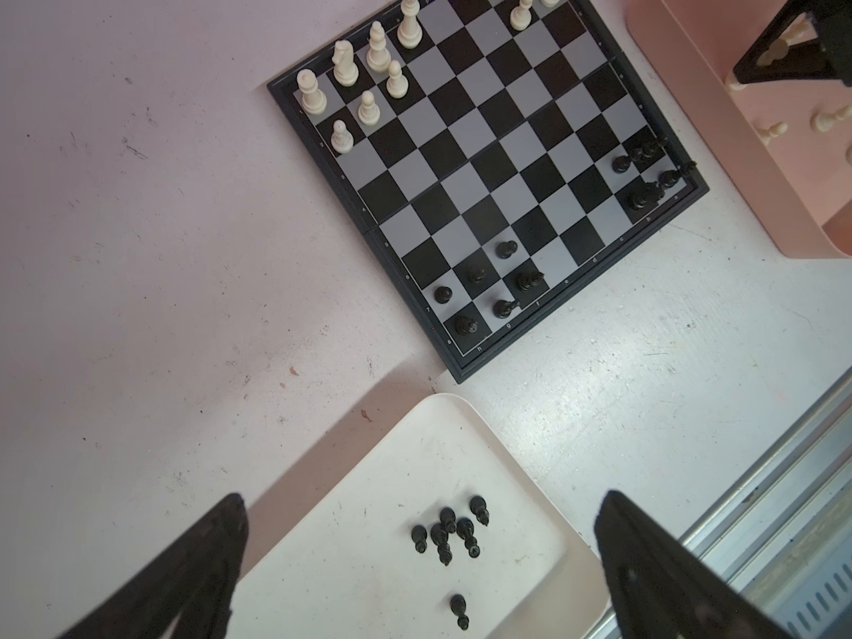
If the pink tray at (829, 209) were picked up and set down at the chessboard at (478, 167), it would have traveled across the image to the left.
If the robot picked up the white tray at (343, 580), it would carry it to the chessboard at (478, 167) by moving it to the right in the frame.
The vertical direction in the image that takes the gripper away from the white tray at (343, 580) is up.
